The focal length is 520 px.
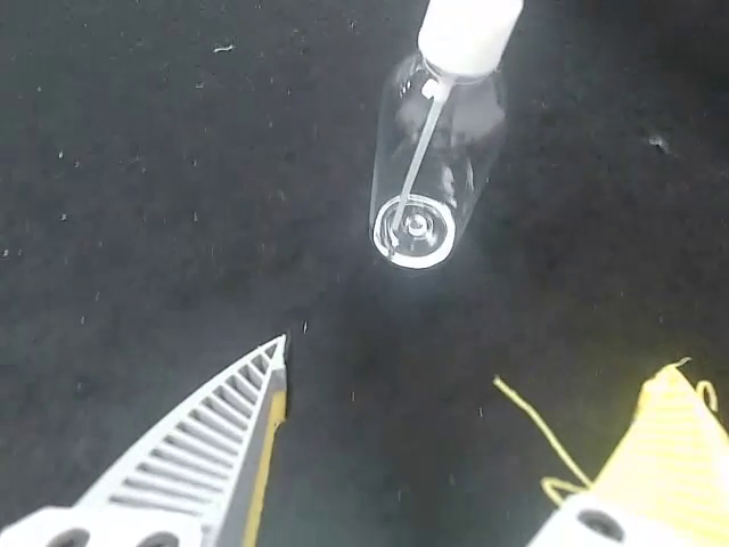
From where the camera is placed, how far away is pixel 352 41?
0.942ft

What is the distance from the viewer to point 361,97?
270 millimetres

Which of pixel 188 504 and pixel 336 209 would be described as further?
pixel 336 209

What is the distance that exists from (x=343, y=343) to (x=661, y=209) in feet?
0.52

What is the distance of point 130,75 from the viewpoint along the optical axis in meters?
0.28

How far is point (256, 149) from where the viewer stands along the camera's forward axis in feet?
0.84

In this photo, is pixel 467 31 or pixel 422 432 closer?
pixel 467 31

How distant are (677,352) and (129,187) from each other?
0.827ft

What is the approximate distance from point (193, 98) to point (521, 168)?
17.1 centimetres

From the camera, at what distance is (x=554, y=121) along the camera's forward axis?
261 millimetres

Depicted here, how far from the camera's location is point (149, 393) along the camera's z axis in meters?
0.21

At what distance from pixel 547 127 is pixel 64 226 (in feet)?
0.78

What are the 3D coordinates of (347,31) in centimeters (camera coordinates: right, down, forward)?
(-0.2, -13.1, 29.0)

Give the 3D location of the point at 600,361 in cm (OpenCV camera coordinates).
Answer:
(10.0, 3.8, 20.8)

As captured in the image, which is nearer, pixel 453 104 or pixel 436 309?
pixel 453 104

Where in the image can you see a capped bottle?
(433,149)

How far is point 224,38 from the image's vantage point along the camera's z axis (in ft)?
0.95

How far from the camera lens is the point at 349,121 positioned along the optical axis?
26.4cm
